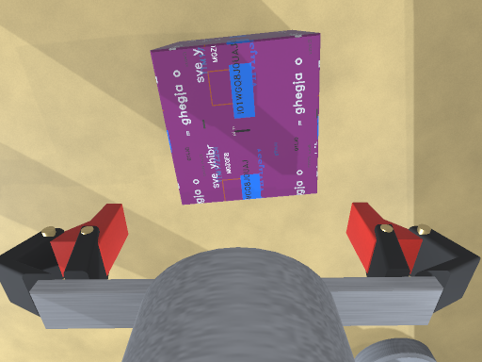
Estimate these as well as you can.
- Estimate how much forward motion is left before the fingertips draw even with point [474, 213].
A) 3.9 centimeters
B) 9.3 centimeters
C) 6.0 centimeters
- B)
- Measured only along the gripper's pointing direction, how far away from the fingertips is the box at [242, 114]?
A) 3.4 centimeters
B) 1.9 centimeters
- B)
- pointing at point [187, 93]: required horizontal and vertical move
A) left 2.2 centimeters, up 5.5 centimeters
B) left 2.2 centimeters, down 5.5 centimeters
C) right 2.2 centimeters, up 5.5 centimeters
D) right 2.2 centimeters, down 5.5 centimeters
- A)
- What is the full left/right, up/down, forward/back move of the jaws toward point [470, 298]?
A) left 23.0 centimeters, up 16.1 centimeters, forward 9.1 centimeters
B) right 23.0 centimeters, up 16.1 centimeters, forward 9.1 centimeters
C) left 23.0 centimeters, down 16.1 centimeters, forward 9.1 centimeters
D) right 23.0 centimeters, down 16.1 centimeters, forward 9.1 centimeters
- D)
